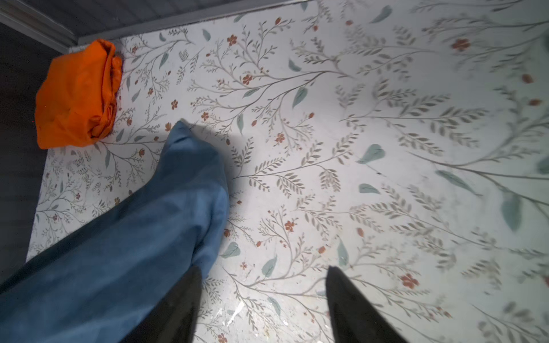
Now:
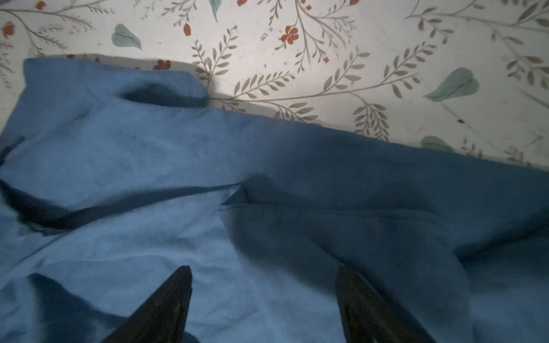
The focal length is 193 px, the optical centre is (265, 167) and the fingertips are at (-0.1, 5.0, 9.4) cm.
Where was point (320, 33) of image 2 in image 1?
[295, 134]
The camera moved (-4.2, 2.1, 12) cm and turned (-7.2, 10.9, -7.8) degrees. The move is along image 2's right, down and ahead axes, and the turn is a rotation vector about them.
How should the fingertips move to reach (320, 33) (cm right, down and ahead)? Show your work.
In image 1: (295, 134)
Lens distortion: small
Corrected for the turn = (295, 134) rotated by (7.2, -10.9, 7.8) degrees = (264, 111)
Disparity in y = 111 - 33 = 78 px
Pixels from centre = 111 - 167 = -56 px
Depth = (focal length · move down - pixels from centre · move ahead) / disparity = (193 · 2.1 - (-56) · 12) / 78 = (405.3 - (-672)) / 78 = 1077.3 / 78 = 13.8 cm
Right of the camera ≈ 4.0 cm
Down from the camera ≈ -9.0 cm
Offset = (right, down, depth) - fingertips = (4.0, -9.0, 13.8) - (-0.1, 5.0, 9.4) = (4.1, -14.0, 4.4) cm
If I closed now, would that point be between the fingertips? no
